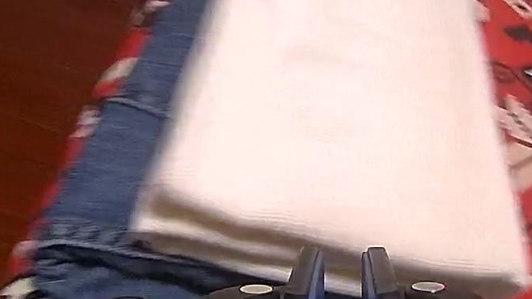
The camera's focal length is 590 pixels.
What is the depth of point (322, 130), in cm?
21.7
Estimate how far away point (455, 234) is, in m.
0.21
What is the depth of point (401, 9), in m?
0.28
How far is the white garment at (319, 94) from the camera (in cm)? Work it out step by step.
Physical size ≈ 13.3 cm
Endpoints: (191, 58), (503, 146)
Apparent size = √((503 - 191)² + (146 - 58)²) = 324 px
Distance = focal length · physical size / apparent size = 590 · 13.3 / 324 = 24.2 cm
